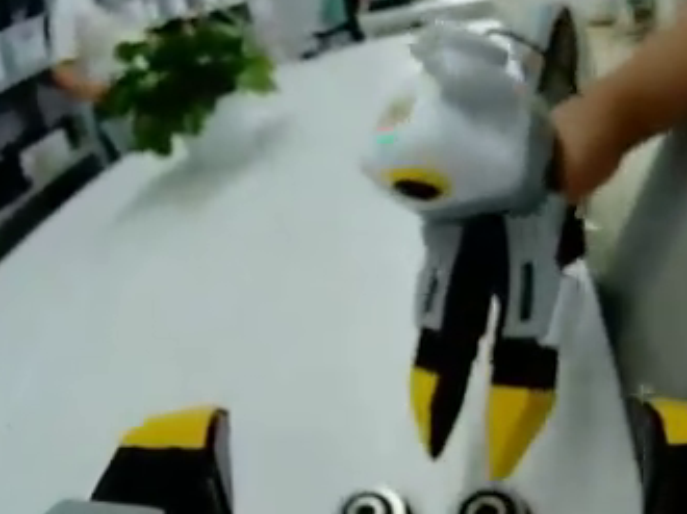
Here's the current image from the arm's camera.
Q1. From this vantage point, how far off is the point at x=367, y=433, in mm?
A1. 281 mm.

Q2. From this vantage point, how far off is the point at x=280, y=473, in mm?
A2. 275 mm.

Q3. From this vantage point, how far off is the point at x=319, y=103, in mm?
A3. 1040 mm.

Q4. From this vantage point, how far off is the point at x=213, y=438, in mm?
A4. 98 mm.

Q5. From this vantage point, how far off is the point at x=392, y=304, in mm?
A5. 379 mm.

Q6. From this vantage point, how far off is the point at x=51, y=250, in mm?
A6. 789 mm.

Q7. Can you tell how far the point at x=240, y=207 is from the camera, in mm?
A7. 651 mm.

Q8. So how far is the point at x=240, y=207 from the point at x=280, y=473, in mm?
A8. 449 mm.

